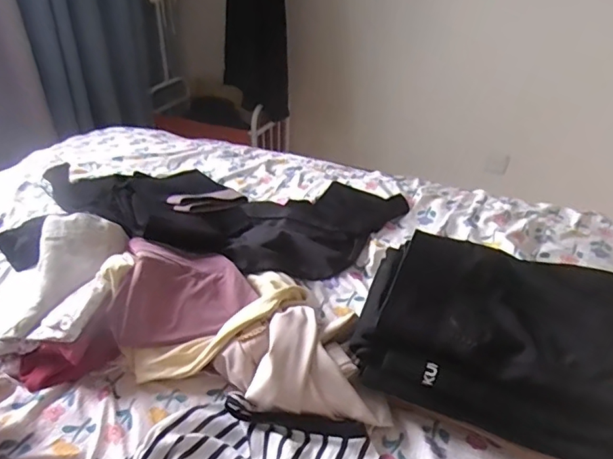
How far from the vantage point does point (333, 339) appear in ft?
2.293

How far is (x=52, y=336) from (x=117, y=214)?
38.1cm

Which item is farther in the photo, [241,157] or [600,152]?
[600,152]

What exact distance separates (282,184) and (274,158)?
0.160 m

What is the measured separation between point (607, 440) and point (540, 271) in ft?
0.678

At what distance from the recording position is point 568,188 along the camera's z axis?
203.2 cm

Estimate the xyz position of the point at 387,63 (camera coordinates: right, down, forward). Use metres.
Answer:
(0.328, -0.681, 2.194)

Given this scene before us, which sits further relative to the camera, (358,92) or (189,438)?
(358,92)

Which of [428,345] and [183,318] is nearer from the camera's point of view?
[428,345]

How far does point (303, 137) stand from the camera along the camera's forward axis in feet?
7.767

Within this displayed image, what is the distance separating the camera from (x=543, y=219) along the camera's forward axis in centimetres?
109.5

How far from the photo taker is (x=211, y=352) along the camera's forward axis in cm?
68.5

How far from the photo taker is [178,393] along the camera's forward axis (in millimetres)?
678

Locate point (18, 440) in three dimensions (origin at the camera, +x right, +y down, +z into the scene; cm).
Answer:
(-36.6, 26.8, 60.4)

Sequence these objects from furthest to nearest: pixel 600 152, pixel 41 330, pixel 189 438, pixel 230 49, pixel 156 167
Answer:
pixel 230 49
pixel 600 152
pixel 156 167
pixel 41 330
pixel 189 438

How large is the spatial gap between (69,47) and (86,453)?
182.6 cm

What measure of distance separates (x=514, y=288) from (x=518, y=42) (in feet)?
5.349

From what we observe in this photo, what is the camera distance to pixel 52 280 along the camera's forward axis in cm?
73.9

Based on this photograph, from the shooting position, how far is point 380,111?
2.279m

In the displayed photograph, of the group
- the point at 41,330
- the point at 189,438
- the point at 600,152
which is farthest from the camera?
the point at 600,152

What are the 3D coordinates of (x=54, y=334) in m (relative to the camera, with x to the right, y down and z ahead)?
(-0.353, 0.146, 0.676)

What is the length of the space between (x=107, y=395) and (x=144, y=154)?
2.729 ft

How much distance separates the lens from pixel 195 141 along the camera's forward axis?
4.754ft
